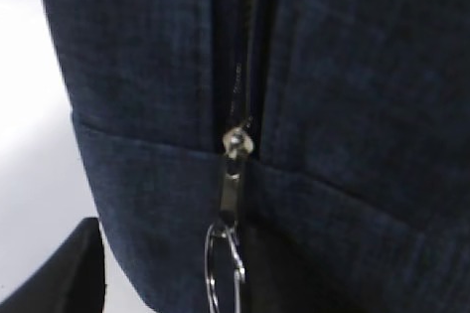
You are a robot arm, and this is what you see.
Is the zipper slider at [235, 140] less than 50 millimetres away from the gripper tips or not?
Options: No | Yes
Yes
